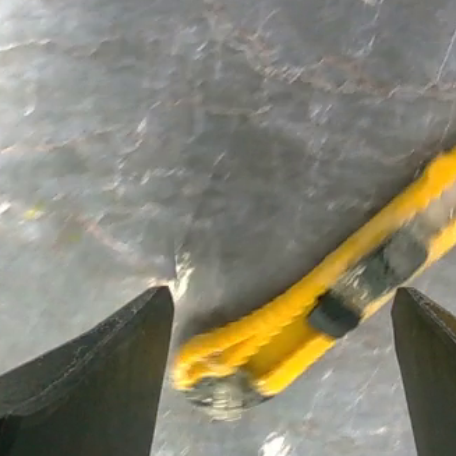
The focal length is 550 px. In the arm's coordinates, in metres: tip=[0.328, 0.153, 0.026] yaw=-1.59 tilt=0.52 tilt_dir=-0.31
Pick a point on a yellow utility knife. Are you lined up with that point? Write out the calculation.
Yellow utility knife: pixel (230, 367)
Going straight down, the gripper lands at: (272, 270)
Gap right in the picture: about -0.015 m
Gap up in the picture: about -0.025 m
Picture right, in the arm's axes = (cos(yaw), sin(yaw)) = (cos(-1.59), sin(-1.59)) = (-0.019, -1.000)
Picture up, in the arm's axes = (-sin(yaw), cos(yaw)) = (1.000, -0.019)
Move = gap right * picture right + gap up * picture up = -0.015 * (-0.019, -1.000) + (-0.025) * (1.000, -0.019) = (-0.025, 0.015) m
Target = tip + move = (0.328, 0.153) + (-0.025, 0.015) = (0.303, 0.168) m
Distance to move = sqrt((-0.025)^2 + 0.015^2) = 0.029 m
Lined up (within 0.02 m)? 0.029 >= 0.02, so no
